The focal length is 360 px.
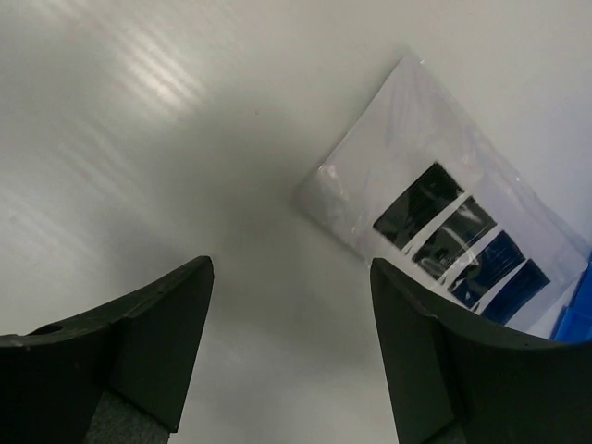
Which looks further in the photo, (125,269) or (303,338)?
(303,338)

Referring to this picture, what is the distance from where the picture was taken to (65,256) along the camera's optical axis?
14.2 cm

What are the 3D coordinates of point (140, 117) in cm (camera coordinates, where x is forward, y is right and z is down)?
(13.7, -6.2, -3.8)

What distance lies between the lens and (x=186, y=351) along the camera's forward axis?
11.8 cm

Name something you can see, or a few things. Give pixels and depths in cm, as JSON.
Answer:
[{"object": "grey strip palette", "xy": [450, 223], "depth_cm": 18.3}]

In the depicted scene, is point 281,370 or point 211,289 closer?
point 211,289

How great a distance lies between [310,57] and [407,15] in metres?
0.047

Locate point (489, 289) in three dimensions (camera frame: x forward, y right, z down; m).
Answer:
(0.200, 0.103, 0.039)

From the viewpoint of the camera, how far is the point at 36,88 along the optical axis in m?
0.126

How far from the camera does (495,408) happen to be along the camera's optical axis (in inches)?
2.23

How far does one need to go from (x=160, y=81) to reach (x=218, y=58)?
2.4cm

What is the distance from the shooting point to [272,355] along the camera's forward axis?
17.5 cm

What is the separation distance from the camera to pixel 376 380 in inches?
7.68

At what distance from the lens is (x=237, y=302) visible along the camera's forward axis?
164 mm

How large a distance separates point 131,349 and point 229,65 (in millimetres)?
107

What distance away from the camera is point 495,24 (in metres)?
0.164

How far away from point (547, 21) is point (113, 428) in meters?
0.229

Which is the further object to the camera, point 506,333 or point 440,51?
point 440,51
